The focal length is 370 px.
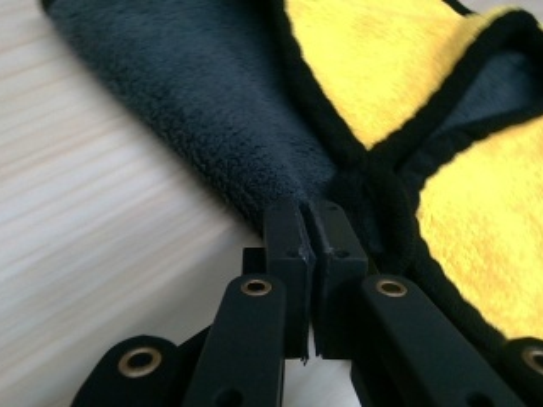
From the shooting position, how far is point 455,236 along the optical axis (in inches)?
4.70

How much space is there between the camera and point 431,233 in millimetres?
117

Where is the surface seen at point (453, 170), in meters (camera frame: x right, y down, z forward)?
(0.070, -0.013, 0.141)

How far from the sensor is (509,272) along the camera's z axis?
0.118 meters

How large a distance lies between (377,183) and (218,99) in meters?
0.058

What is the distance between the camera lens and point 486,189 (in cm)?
13.9

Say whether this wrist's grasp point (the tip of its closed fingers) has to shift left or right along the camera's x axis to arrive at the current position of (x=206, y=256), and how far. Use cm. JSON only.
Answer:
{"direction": "left", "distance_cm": 2.8}

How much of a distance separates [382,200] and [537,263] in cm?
6.3

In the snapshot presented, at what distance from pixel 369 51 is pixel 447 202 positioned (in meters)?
0.082

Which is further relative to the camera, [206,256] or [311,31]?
[311,31]

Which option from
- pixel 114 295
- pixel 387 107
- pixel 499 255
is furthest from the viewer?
pixel 387 107

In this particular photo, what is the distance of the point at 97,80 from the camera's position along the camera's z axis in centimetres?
12.2

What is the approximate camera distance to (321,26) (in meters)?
0.169

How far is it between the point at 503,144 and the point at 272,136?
0.357 feet

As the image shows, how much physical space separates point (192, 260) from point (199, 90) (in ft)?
0.180

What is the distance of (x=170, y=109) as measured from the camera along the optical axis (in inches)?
4.44

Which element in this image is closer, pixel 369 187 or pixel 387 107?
pixel 369 187

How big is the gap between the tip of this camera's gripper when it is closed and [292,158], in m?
0.021

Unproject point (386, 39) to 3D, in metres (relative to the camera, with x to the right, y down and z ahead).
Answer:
(0.054, -0.078, 0.174)

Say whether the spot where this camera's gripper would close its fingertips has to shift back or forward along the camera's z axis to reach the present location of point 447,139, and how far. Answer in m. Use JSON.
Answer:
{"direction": "forward", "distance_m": 0.033}

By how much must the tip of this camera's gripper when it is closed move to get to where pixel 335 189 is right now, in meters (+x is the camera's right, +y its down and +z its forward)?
(0.010, -0.012, -0.004)

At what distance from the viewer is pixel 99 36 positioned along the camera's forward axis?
0.122 meters

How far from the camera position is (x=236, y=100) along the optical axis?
0.403 ft

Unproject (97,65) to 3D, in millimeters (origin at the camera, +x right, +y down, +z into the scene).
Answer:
(-57, -46, 120)

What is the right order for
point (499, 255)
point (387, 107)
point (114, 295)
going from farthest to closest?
point (387, 107)
point (499, 255)
point (114, 295)

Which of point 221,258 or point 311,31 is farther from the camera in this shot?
point 311,31

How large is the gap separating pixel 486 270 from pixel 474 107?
83mm
